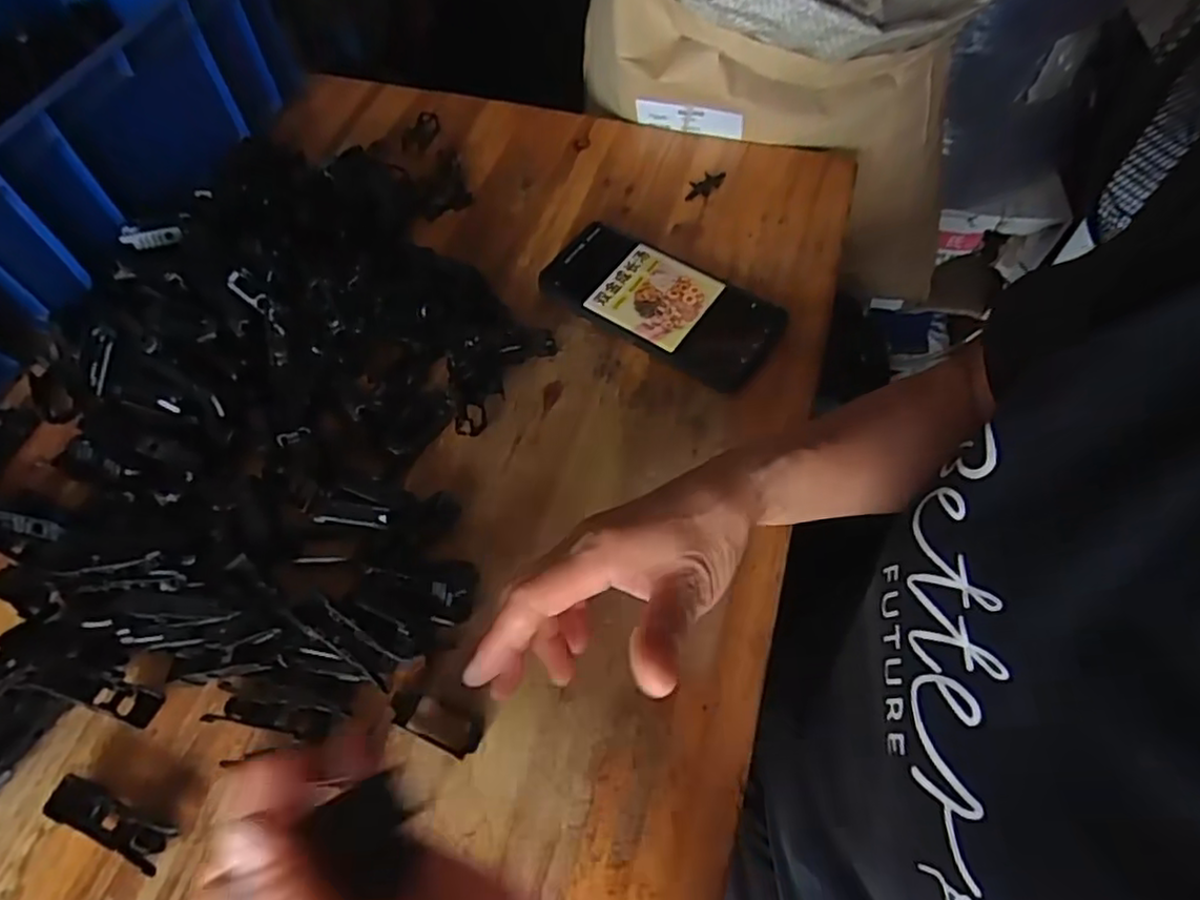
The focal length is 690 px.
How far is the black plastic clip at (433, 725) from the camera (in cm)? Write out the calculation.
Opposite edges: (392, 701), (480, 742)
Actual size ≈ 5.0 cm
Size in pixels = sqrt((480 - 392)^2 + (742 - 701)^2) = 97 px
Depth = focal length * actual size / size in pixels = 690 * 5.0 / 97 = 35.6 cm
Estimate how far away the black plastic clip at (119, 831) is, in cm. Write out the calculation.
Opposite edges: (54, 789), (162, 852)
Actual size ≈ 6.0 cm
Size in pixels = sqrt((162 - 54)^2 + (852 - 789)^2) = 125 px
Depth = focal length * actual size / size in pixels = 690 * 6.0 / 125 = 33.1 cm
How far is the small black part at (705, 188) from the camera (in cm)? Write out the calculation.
Opposite edges: (684, 198), (726, 173)
Actual size ≈ 4.0 cm
Size in pixels = sqrt((726 - 684)^2 + (198 - 173)^2) = 49 px
Depth = focal length * actual size / size in pixels = 690 * 4.0 / 49 = 56.3 cm
